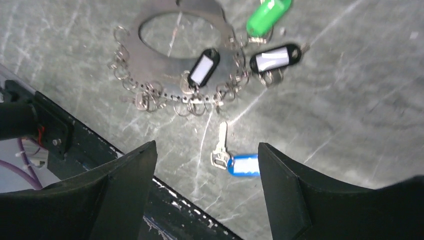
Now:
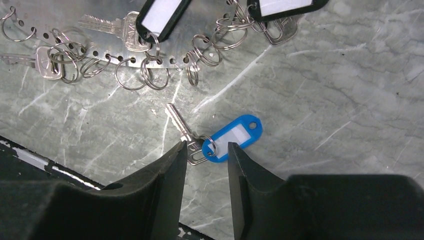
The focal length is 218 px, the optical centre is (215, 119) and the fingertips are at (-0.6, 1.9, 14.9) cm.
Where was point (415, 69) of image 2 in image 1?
[372, 102]
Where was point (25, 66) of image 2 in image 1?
[130, 103]
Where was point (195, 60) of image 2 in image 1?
[220, 98]
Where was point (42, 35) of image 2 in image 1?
[140, 85]
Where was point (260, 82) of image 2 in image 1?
[261, 112]
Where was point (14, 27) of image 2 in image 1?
[128, 82]
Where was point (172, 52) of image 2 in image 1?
[207, 94]
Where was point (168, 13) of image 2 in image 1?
[205, 70]
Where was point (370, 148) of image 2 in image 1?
[349, 163]
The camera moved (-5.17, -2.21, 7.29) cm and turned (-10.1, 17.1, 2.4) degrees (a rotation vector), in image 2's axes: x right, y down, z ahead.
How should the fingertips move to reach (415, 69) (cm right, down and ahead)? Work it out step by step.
Match in image 1: (372, 102)
Lens distortion: small
Corrected for the turn = (372, 102) rotated by (10.1, -17.1, -2.4) degrees = (290, 63)
Shift in x = 290 - 415 = -125 px
Pixels from centre = 290 - 215 = 75 px
Depth = (focal length × move right - pixels from centre × move ahead) / shift = (218 × (-5.17) - 75 × 7.29) / (-125) = (-1127.06 - 546.75) / (-125) = -1673.81 / (-125) = 13.4 cm
Right of the camera = (x - centre x) × depth / focal length = (415 - 215) × 13.4 / 218 = 12.3 cm
Down from the camera = (y - centre y) × depth / focal length = (69 - 119) × 13.4 / 218 = -3.1 cm
Offset = (right, down, depth) - fingertips = (12.3, -3.1, 13.4) - (-0.6, 1.9, 14.9) = (12.9, -5.0, -1.5) cm
Between the fingers? no
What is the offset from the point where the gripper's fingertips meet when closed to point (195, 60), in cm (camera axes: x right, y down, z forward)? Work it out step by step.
Match in image 1: (220, 98)
Lens distortion: small
Corrected for the turn = (220, 98) rotated by (10.1, -17.1, -2.4) degrees = (150, 57)
Shift in x = 150 - 195 = -45 px
Pixels from centre = 150 - 215 = -65 px
Depth = (focal length × move right - pixels from centre × move ahead) / shift = (218 × (-5.17) - (-65) × 7.29) / (-45) = (-1127.06 - (-473.85)) / (-45) = -653.21 / (-45) = 14.5 cm
Right of the camera = (x - centre x) × depth / focal length = (195 - 215) × 14.5 / 218 = -1.3 cm
Down from the camera = (y - centre y) × depth / focal length = (60 - 119) × 14.5 / 218 = -3.9 cm
Offset = (right, down, depth) - fingertips = (-1.3, -3.9, 14.5) - (-0.6, 1.9, 14.9) = (-0.7, -5.8, -0.4) cm
Between the fingers? no
